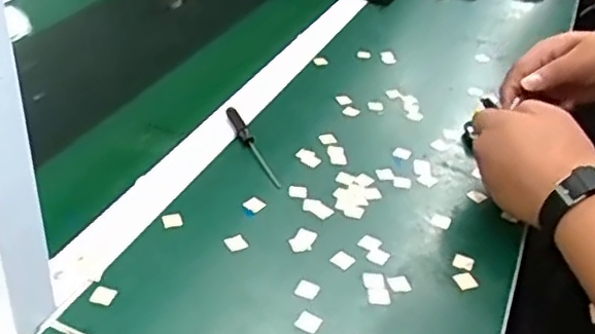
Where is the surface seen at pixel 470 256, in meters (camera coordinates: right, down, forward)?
(0.148, 0.077, 0.578)

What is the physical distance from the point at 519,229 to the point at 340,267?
0.178 metres

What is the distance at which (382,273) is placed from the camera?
552 mm

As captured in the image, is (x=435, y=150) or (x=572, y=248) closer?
(x=572, y=248)

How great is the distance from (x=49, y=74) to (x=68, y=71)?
5.8 centimetres

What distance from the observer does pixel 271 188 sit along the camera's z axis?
631 millimetres

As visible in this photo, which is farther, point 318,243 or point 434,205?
point 434,205

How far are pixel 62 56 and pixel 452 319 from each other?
1771 mm

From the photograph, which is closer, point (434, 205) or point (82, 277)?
point (82, 277)

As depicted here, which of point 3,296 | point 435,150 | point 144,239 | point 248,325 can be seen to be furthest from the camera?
point 435,150

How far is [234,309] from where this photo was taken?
509 mm

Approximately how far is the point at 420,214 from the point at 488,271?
0.087 m

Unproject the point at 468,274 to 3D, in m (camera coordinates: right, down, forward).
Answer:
(0.141, 0.089, 0.560)

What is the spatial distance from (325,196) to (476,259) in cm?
14.5

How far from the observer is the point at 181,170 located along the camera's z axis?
63.5cm

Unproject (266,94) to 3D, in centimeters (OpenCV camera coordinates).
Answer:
(-3.6, -8.4, 76.7)

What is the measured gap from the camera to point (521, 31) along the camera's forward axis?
1060mm

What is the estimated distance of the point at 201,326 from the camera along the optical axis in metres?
0.485

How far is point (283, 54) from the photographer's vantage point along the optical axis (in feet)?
2.896

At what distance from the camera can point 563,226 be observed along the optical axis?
0.532 meters

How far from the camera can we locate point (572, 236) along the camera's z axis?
1.702 feet

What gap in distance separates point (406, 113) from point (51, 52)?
1.529 meters

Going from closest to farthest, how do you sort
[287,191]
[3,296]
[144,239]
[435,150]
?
[3,296], [144,239], [287,191], [435,150]
